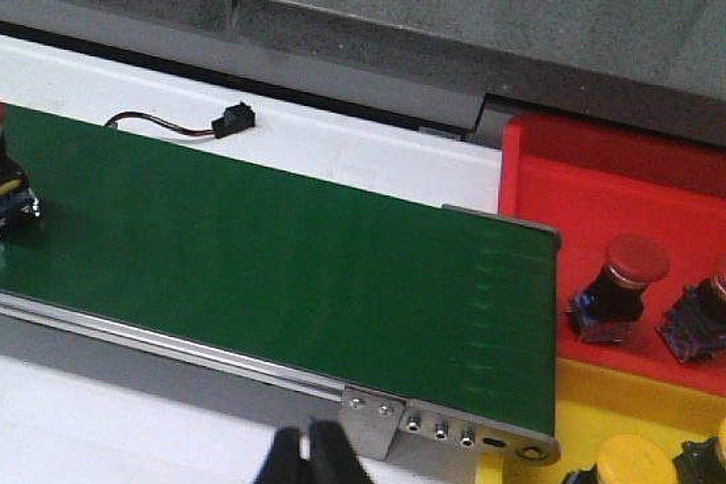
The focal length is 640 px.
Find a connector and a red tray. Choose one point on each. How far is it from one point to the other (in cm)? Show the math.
Connector: at (237, 117), depth ≈ 56.3 cm
Red tray: at (596, 182), depth ≈ 55.9 cm
Gap across the image ≈ 31.5 cm
Depth gap = 56.3 − 55.9 = 0.4 cm
Straight-line distance = √(gap across the image² + depth gap²) = √(31.5² + 0.4²) = 31.5 cm
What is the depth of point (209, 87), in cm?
60.4
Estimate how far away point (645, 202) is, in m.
0.548
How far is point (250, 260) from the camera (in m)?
0.384
